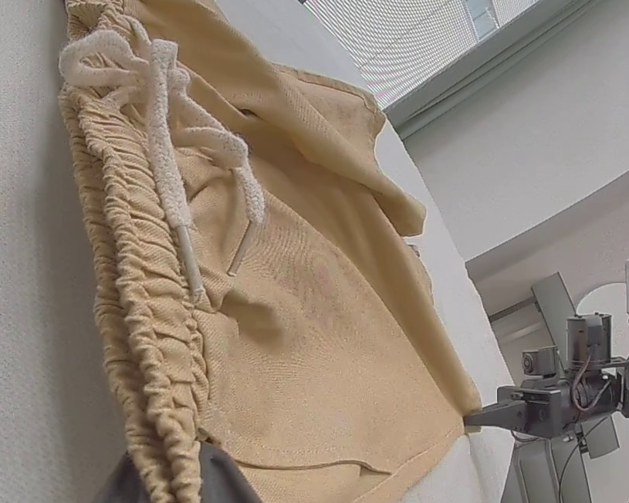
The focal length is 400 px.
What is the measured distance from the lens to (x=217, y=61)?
0.18 meters

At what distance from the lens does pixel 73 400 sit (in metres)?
0.09

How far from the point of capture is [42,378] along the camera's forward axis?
0.289ft

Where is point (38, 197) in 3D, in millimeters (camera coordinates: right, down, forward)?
(-91, -19, 112)

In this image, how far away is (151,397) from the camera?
7.5 cm

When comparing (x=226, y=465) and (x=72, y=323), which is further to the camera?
(x=72, y=323)

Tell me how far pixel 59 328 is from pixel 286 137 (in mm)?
169

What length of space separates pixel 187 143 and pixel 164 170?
27 mm

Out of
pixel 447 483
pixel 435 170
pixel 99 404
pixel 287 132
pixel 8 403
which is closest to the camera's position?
pixel 8 403

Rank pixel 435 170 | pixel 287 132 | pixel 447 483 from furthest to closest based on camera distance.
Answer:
pixel 435 170 → pixel 447 483 → pixel 287 132

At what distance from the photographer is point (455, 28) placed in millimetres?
1832

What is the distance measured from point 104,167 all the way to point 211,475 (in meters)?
0.08

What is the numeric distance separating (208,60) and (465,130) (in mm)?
2160

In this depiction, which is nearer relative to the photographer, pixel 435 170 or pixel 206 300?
pixel 206 300

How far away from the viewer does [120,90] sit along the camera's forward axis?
4.44 inches

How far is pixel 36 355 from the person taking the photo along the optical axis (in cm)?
8.9

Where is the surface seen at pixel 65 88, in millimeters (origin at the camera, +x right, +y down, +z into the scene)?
(-78, -55, 106)

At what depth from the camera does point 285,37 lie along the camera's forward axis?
605 millimetres

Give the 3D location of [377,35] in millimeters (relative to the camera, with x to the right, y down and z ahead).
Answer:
(325, -942, 1711)

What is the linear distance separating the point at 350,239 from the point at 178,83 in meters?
0.20

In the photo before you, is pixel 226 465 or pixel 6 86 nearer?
pixel 226 465

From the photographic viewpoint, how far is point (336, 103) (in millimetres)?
418

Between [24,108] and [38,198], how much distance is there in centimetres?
4.4
